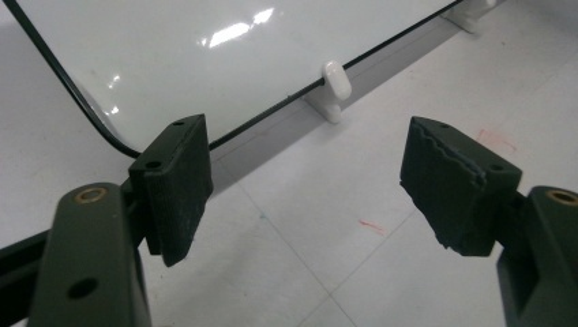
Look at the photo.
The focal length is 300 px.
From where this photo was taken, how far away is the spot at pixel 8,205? In camera coordinates, the spot at pixel 8,205 has a depth of 5.7 inches.
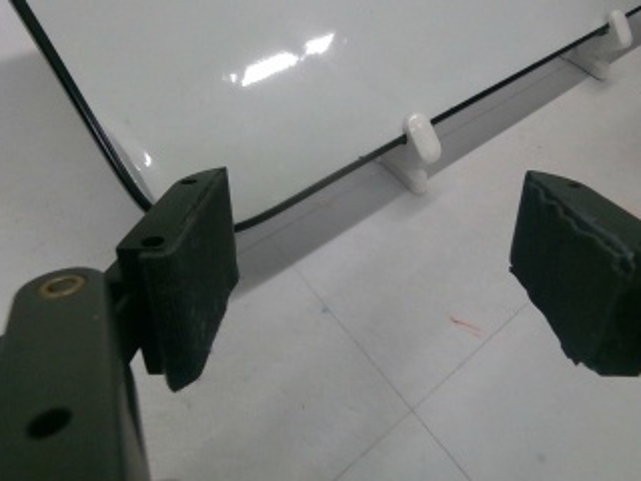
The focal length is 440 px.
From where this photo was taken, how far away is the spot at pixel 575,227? In camera coordinates, the spot at pixel 575,227 has a depth of 3.3 inches.
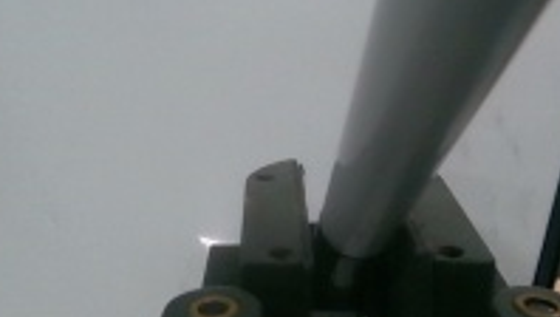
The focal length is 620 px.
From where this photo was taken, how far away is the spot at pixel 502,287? In camera coordinates, the spot at pixel 502,287 has a depth of 3.0 inches.
